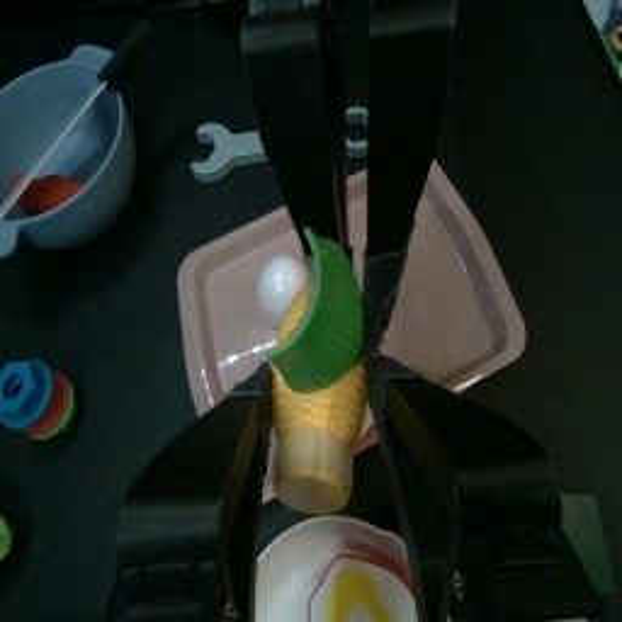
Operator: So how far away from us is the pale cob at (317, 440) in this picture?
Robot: The pale cob at (317, 440) sits about 4.4 in away.
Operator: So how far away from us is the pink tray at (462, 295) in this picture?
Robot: The pink tray at (462, 295) sits about 10.2 in away.
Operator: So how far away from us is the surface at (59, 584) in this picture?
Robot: The surface at (59, 584) sits about 8.4 in away.
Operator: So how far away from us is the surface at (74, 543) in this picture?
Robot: The surface at (74, 543) sits about 8.7 in away.
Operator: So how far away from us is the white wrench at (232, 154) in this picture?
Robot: The white wrench at (232, 154) sits about 12.0 in away.
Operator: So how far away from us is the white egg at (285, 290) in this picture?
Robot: The white egg at (285, 290) sits about 9.3 in away.
